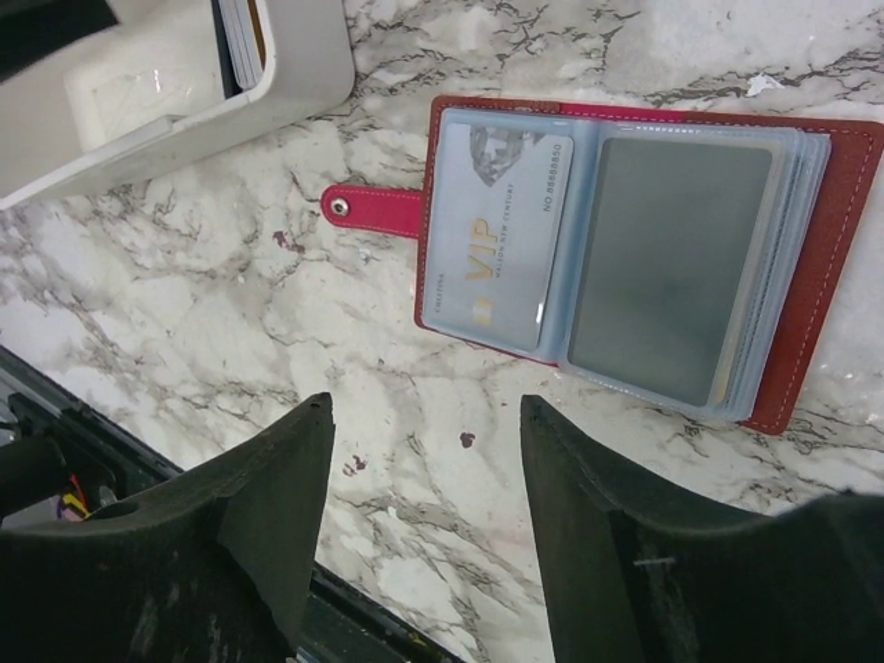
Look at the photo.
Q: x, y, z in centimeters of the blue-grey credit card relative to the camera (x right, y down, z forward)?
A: [2.2, -6.2, 21.5]
